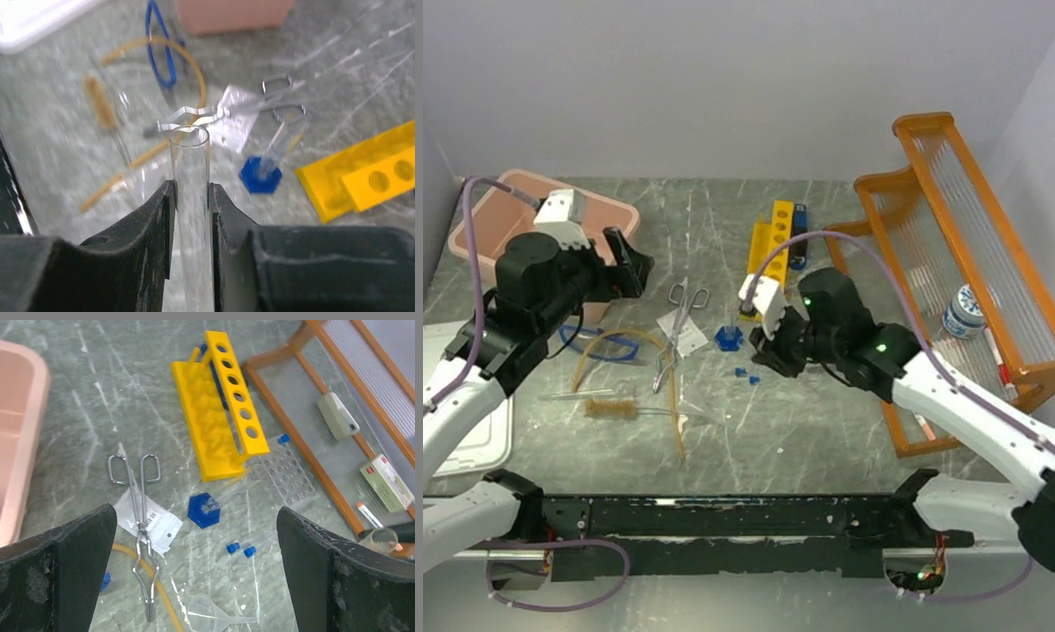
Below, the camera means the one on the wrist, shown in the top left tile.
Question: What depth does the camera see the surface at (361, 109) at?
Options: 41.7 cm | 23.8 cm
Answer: 41.7 cm

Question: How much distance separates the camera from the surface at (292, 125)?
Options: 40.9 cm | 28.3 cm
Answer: 40.9 cm

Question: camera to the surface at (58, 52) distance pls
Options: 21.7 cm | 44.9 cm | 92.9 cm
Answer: 44.9 cm

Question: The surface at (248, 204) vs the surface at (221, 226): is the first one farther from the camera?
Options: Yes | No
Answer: Yes

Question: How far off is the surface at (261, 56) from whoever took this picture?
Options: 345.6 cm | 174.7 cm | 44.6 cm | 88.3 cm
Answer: 44.6 cm

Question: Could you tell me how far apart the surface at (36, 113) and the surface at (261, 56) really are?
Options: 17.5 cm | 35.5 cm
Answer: 35.5 cm

